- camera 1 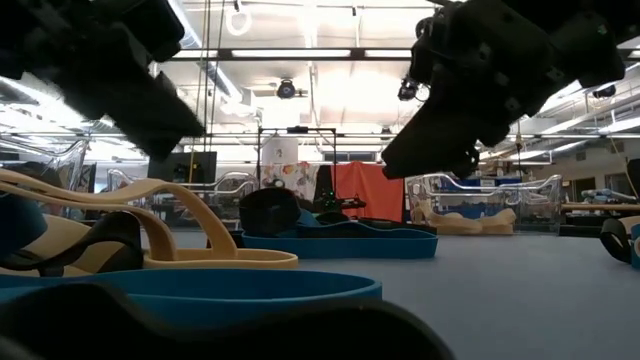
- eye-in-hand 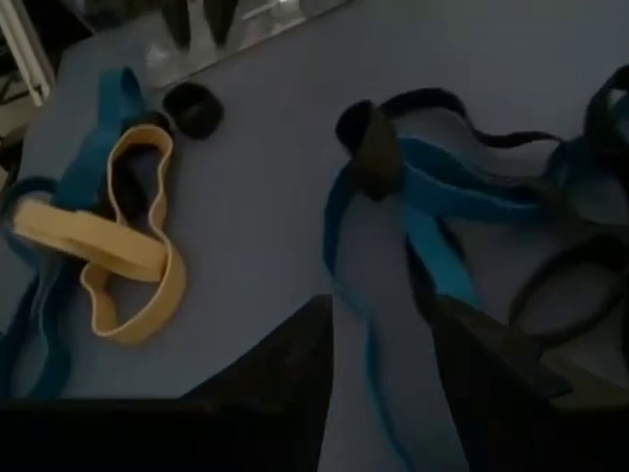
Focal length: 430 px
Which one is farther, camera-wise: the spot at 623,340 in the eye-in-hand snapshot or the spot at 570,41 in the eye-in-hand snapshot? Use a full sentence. Between the spot at 623,340 in the eye-in-hand snapshot and the spot at 570,41 in the eye-in-hand snapshot, the more distant from the lens is the spot at 570,41 in the eye-in-hand snapshot.
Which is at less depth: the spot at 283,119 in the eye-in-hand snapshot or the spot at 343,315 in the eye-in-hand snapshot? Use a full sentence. Checking the spot at 283,119 in the eye-in-hand snapshot against the spot at 343,315 in the eye-in-hand snapshot, the one with less depth is the spot at 343,315 in the eye-in-hand snapshot.
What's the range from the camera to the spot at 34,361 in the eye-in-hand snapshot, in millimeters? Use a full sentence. The spot at 34,361 in the eye-in-hand snapshot appears at a camera distance of 237 mm.
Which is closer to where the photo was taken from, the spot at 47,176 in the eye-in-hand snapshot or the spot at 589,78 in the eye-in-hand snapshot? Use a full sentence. Of the spot at 47,176 in the eye-in-hand snapshot and the spot at 589,78 in the eye-in-hand snapshot, the one in front from the camera's view is the spot at 589,78 in the eye-in-hand snapshot.
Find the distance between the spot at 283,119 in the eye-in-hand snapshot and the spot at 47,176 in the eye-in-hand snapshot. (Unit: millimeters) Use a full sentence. As the crow flies, the spot at 283,119 in the eye-in-hand snapshot to the spot at 47,176 in the eye-in-hand snapshot is 193 mm.
